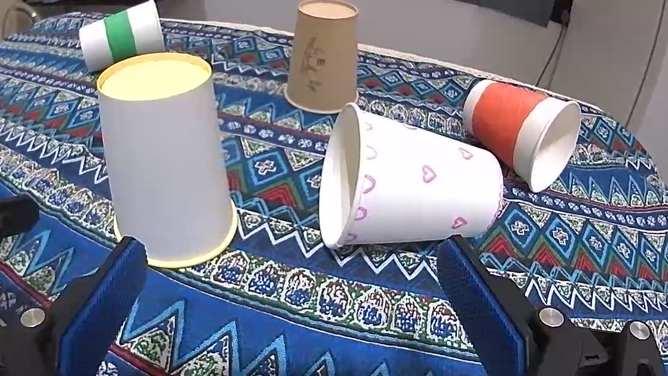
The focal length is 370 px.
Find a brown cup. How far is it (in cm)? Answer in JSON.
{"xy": [323, 57], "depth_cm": 29.6}
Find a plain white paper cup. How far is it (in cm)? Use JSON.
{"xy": [166, 158], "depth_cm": 14.9}
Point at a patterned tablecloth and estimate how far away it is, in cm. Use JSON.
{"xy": [289, 313], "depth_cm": 15.9}
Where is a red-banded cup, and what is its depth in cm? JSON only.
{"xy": [519, 126], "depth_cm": 23.6}
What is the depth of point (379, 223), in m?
0.163
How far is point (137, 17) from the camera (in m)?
0.359
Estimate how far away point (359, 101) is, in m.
0.347
